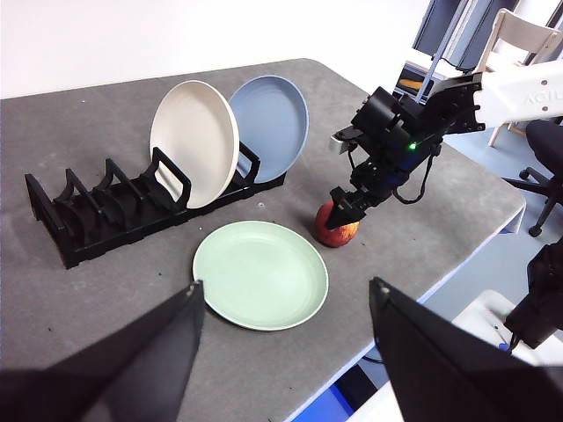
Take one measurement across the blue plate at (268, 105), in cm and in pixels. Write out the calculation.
True size ≈ 18.4 cm
Edge pixels: (258, 78), (288, 169)
Size in pixels = √((288 − 258)² + (169 − 78)²) = 96 px
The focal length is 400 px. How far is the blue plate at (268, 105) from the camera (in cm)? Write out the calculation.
Distance = focal length × true size ÷ size in pixels = 400 × 18.4 ÷ 96 = 76.7 cm
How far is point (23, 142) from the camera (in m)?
0.699
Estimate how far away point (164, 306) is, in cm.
10.9
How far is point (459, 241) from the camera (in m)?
0.781
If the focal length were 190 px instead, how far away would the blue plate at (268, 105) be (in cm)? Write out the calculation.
Distance = focal length × true size ÷ size in pixels = 190 × 18.4 ÷ 96 = 36.4 cm
